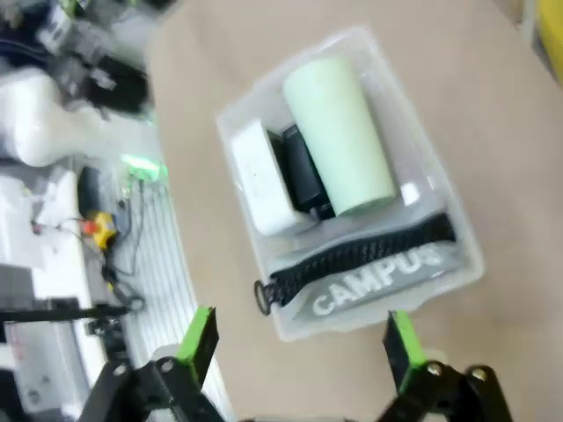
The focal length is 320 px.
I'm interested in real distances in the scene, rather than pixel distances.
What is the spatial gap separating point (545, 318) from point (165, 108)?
70.8 centimetres

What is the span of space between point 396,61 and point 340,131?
13.9 cm

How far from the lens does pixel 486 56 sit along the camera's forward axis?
265 millimetres

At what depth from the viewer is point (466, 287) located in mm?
280

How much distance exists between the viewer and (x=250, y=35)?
47.7cm

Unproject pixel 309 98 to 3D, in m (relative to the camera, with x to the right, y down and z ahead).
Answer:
(0.033, -0.123, 0.305)

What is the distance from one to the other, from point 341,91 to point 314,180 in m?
0.10

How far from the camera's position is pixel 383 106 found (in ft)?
1.12

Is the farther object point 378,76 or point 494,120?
point 378,76

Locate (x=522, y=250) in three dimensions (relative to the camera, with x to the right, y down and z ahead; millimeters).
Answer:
(239, 28, 246)

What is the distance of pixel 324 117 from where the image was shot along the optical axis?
29.7 cm

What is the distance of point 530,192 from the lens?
0.24 metres

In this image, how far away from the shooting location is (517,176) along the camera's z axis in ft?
0.83

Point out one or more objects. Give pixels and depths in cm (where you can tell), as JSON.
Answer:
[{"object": "box", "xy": [261, 175], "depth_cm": 34.3}, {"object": "cup", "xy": [339, 137], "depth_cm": 29.2}, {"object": "pouch", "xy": [377, 265]}, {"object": "black stapler", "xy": [303, 171], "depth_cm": 33.1}]

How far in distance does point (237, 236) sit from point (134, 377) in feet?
1.28

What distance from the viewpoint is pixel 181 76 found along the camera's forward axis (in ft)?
1.93

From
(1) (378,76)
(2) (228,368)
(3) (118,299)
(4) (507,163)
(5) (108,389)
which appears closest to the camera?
(5) (108,389)
